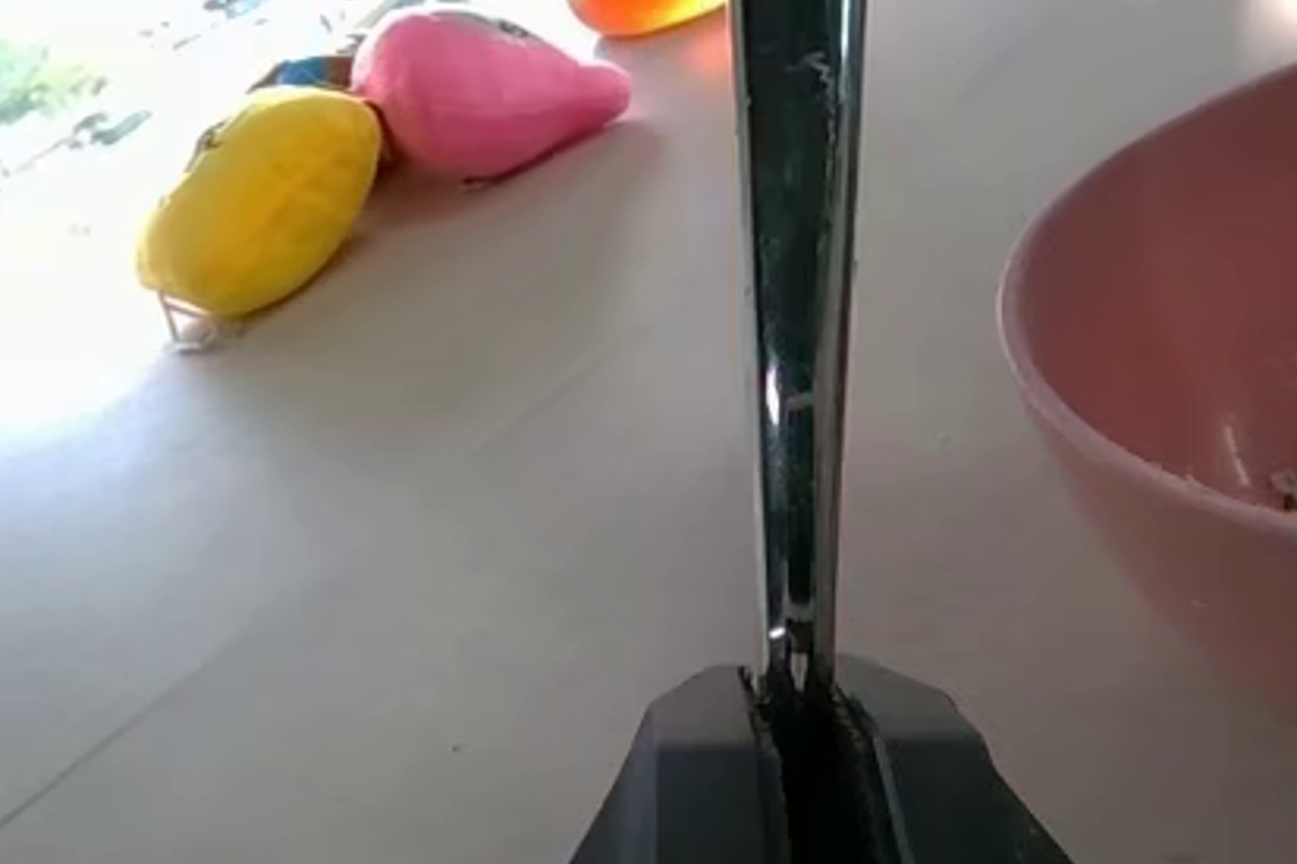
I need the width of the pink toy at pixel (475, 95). 5.5 centimeters
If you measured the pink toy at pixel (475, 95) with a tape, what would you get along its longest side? 8.4 centimeters
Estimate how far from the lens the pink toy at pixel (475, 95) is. 43.4 centimeters
